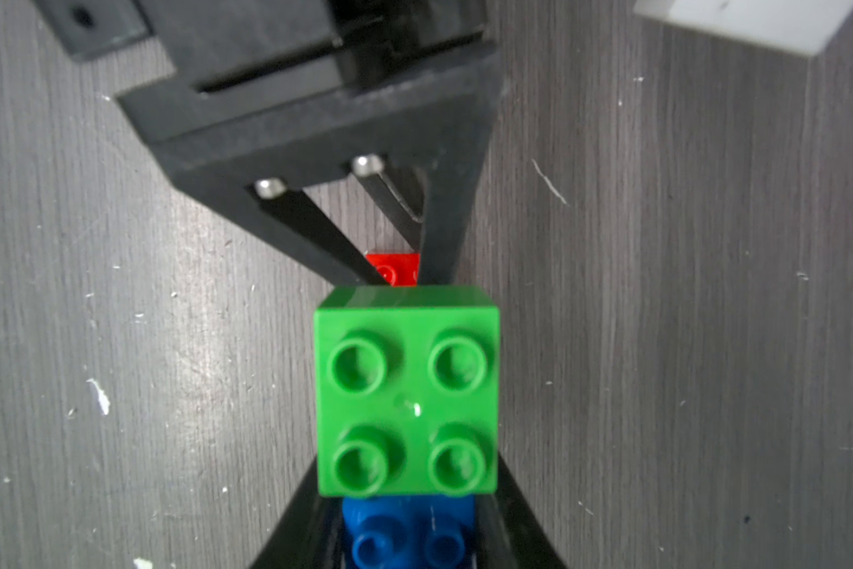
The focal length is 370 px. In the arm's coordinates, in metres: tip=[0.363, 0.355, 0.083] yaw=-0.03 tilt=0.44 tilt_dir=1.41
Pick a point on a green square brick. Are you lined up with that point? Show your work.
Green square brick: at (405, 346)
Spot straight below the gripper: (423, 454)
Gap right in the picture ≈ -0.005 m
Gap up in the picture ≈ 0.035 m
Picture right, in the arm's axes = (cos(yaw), sin(yaw)) = (cos(-0.03), sin(-0.03)) = (1.000, -0.030)
Picture up, in the arm's axes = (-sin(yaw), cos(yaw)) = (0.030, 1.000)
Move = gap right * picture right + gap up * picture up = -0.005 * (1.000, -0.030) + 0.035 * (0.030, 1.000) = (-0.004, 0.035) m
New position = tip + move = (0.363, 0.355) + (-0.004, 0.035) = (0.359, 0.390) m
Distance to move = sqrt((-0.004)^2 + 0.035^2) = 0.035 m
Lined up (within 0.02 m)? 0.035 >= 0.02, so no
